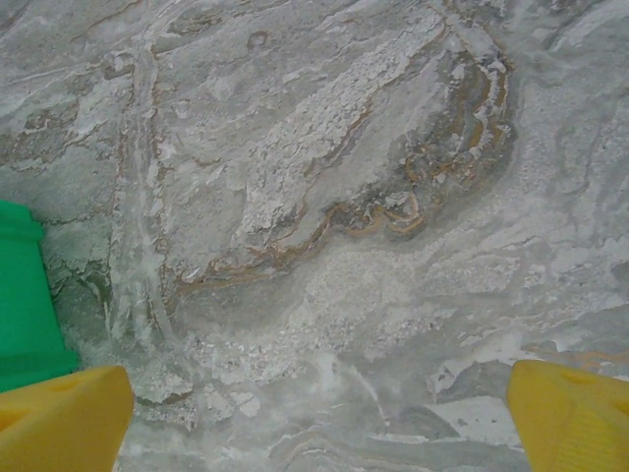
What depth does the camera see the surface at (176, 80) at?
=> The surface at (176, 80) sits about 24.5 cm away.
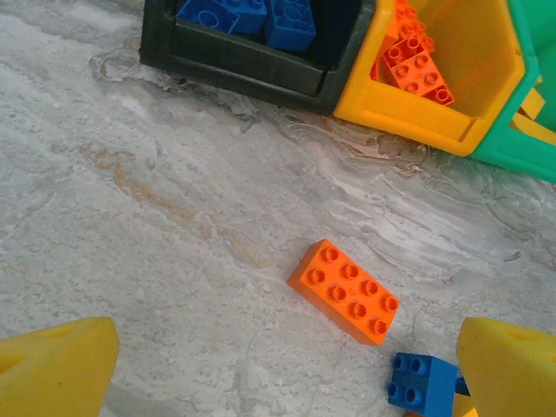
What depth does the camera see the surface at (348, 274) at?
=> The surface at (348, 274) sits about 19.8 cm away.
